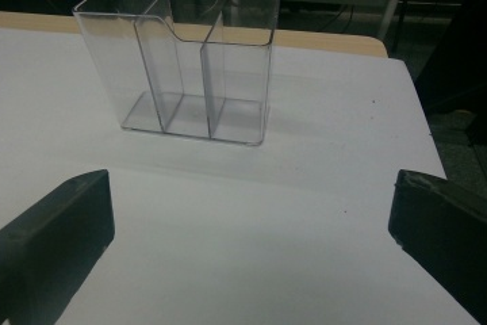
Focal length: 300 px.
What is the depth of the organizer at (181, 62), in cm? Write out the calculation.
True size ≈ 12.6 cm
Opposite edges: (99, 72), (269, 72)
Size in pixels = 269 − 99 = 170 px
Depth = focal length × true size / size in pixels = 300 × 12.6 / 170 = 22.2 cm
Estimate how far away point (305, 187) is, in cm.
21.3
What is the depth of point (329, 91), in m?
0.29
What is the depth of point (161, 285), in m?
0.17
